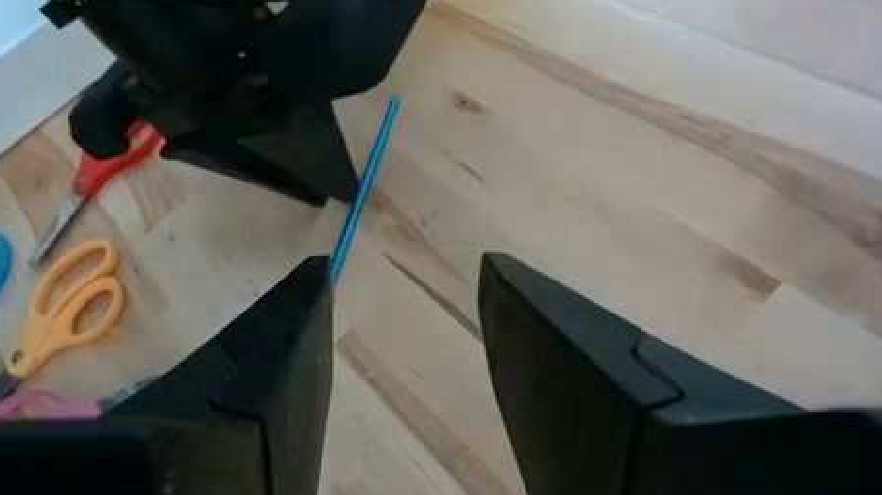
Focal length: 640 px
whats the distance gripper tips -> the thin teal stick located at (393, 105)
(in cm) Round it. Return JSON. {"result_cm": 23}
